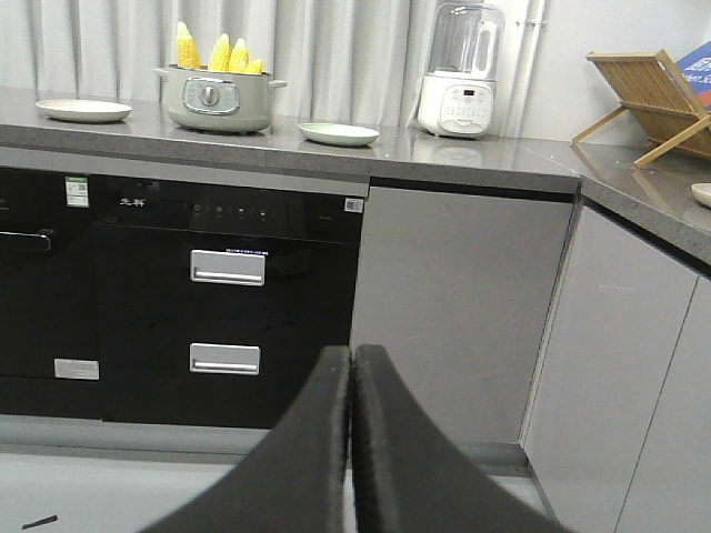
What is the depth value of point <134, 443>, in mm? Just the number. 1419
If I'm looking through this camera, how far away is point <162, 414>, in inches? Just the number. 54.6
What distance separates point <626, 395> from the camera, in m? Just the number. 0.986
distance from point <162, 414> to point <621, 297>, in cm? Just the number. 108.4
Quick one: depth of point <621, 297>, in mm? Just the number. 1024
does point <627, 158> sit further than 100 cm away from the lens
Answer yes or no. yes
